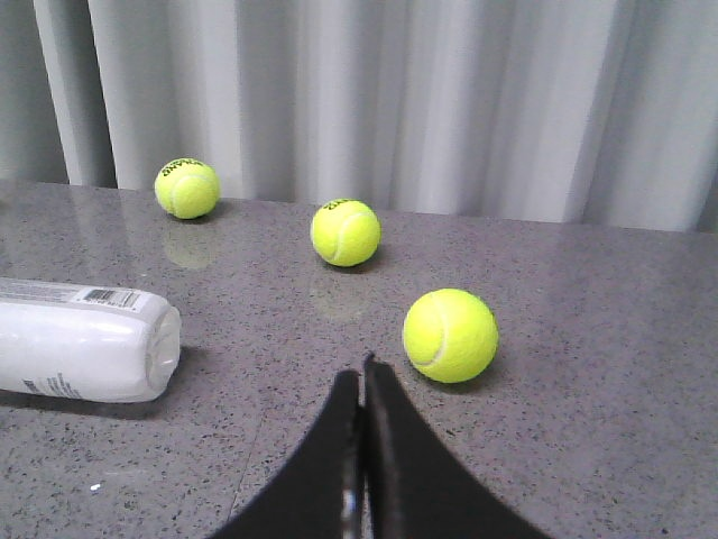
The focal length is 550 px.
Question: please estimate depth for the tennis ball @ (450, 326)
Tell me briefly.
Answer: Close to 0.369 m.

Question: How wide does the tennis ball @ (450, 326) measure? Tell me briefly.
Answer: The tennis ball @ (450, 326): about 0.065 m.

